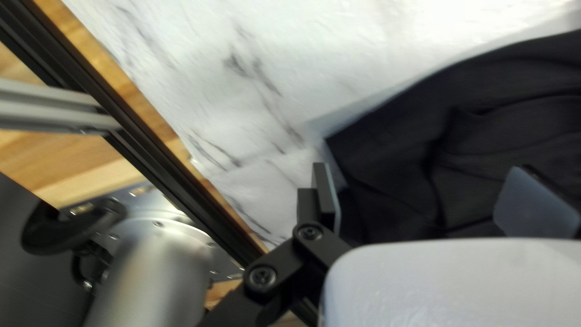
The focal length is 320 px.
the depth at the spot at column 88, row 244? 13.4 inches
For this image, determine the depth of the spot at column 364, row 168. 8.3 inches
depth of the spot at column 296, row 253 4.0 inches
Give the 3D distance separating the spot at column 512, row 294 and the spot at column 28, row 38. 9.5 inches
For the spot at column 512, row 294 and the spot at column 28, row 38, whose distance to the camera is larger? the spot at column 28, row 38
